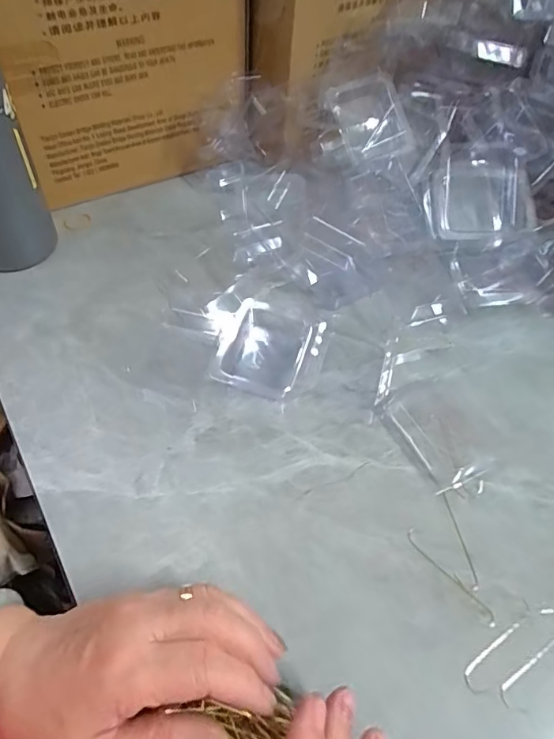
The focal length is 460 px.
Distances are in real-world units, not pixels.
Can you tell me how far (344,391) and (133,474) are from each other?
17.9 centimetres

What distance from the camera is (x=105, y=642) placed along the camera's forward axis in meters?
0.235

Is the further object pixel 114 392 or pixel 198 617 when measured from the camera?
pixel 114 392

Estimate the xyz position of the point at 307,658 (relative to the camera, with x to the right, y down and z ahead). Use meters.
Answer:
(0.015, 0.159, 0.294)

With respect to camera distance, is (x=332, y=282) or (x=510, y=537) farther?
(x=332, y=282)

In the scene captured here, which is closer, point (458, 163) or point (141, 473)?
point (141, 473)

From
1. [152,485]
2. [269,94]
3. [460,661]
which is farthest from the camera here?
[269,94]

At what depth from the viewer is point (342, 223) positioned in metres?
0.479

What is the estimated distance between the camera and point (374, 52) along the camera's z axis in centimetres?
53.4

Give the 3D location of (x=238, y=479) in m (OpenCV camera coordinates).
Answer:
(-0.029, 0.075, 0.349)

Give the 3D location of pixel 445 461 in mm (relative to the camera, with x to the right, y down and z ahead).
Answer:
(123, 64, 370)

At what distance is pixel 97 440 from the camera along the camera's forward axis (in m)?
0.356

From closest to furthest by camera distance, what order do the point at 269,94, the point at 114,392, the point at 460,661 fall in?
the point at 460,661
the point at 114,392
the point at 269,94

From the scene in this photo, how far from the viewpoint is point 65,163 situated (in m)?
0.482

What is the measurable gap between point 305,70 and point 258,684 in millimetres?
560

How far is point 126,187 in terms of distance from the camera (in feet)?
1.797

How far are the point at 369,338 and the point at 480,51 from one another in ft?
1.279

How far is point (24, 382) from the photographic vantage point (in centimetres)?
37.8

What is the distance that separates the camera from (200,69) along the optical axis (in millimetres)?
477

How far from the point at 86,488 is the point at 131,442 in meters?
0.044

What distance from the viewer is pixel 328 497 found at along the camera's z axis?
34.7 cm

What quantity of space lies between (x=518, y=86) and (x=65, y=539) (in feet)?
1.960

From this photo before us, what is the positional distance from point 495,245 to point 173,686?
1.437 feet
